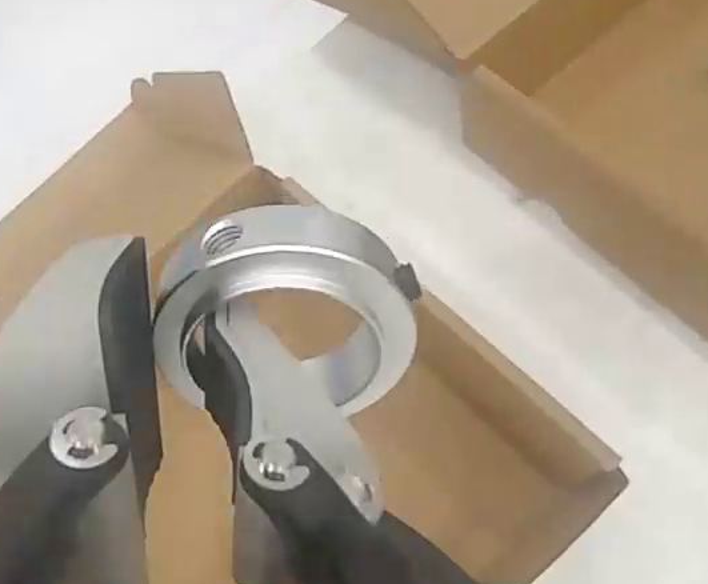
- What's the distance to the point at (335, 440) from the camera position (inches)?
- 3.9 inches
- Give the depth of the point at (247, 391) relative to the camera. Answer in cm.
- 10.3 centimeters
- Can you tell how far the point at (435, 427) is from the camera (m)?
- 0.357 meters
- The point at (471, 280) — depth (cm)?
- 39.1 centimeters
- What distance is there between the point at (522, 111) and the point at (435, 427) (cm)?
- 16.7 centimeters
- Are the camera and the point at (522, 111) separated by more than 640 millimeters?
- no
